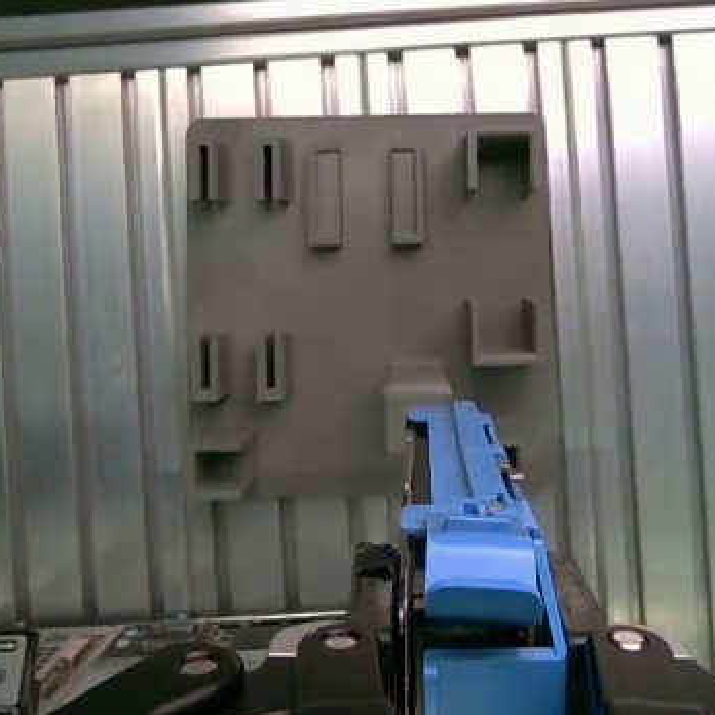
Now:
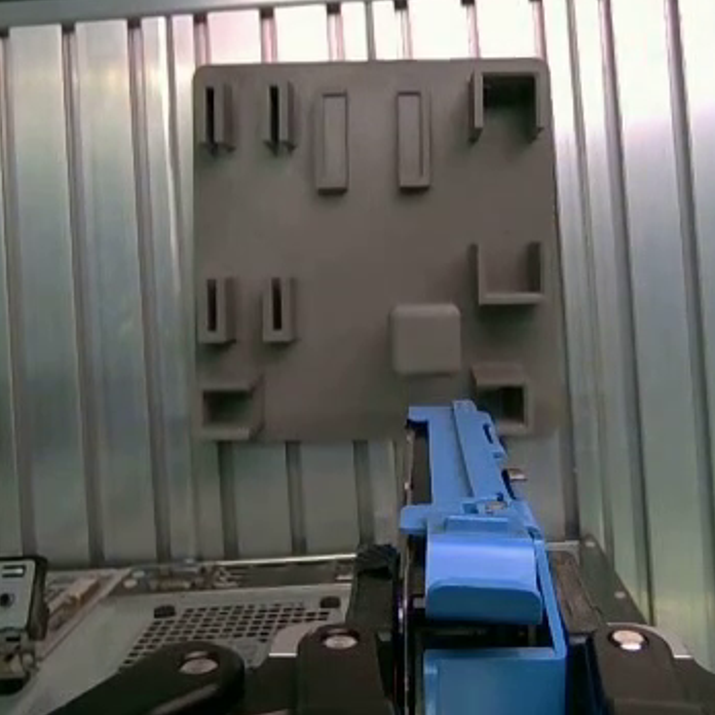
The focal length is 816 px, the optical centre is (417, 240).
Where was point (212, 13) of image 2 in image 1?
[206, 66]
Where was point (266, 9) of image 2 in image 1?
[259, 62]
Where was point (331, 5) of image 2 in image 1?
[325, 58]
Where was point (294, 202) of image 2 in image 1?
[288, 259]
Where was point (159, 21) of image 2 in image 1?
[153, 74]
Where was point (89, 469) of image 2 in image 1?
[82, 523]
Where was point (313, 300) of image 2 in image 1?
[307, 357]
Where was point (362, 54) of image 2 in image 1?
[356, 108]
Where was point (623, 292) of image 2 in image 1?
[617, 347]
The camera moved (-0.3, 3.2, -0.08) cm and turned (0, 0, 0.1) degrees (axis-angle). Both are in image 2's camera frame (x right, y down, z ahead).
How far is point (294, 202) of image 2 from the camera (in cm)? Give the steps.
Same point in image 1: (288, 259)
Lens distortion: small
With the camera's turn undone = (288, 259) rotated by (0, 0, -0.1) degrees = (288, 259)
Parallax in y = 259 - 202 = 57 px
Pixels from centre = 259 - 240 = 19 px
Depth = (focal length * move down - pixels from centre * move ahead) / parallax = (816 * 3.2 - 19 * (-0.08)) / 57 = (2611.2 - (-1.52)) / 57 = 2612.72 / 57 = 45.8 cm
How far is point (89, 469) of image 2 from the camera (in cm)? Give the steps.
Same point in image 1: (82, 523)
Lens distortion: small
With the camera's turn undone = (82, 523) rotated by (0, 0, -0.1) degrees = (82, 524)
Parallax in y = 524 - 469 = 55 px
Pixels from centre = 524 - 240 = 284 px
Depth = (focal length * move down - pixels from centre * move ahead) / parallax = (816 * 3.2 - 284 * (-0.08)) / 55 = (2611.2 - (-22.72)) / 55 = 2633.92 / 55 = 47.9 cm
